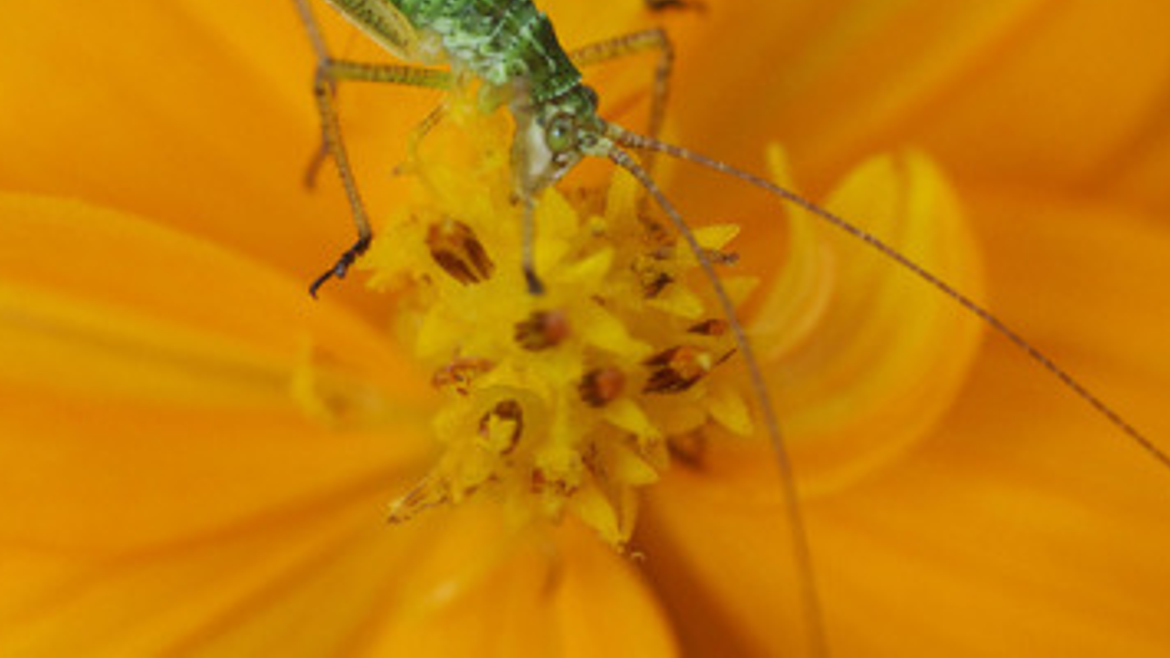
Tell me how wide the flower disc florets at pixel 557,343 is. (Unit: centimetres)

1.0 cm

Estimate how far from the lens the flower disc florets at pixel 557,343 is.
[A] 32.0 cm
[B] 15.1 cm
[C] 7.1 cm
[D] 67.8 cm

C

